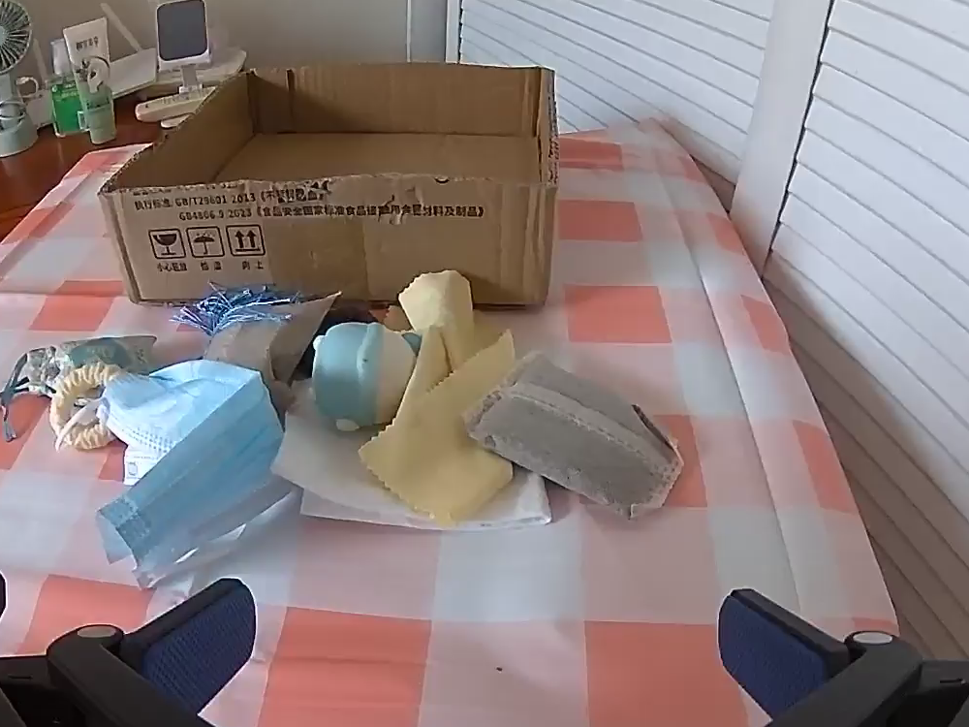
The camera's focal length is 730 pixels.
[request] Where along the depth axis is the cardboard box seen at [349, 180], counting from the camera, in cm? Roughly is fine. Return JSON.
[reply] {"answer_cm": 34}
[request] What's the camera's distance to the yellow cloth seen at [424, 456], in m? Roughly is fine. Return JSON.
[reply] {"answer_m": 0.29}
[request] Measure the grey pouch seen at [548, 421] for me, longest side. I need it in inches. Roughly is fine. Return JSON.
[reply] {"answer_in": 3}
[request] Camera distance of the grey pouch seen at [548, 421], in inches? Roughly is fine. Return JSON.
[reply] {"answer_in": 12}
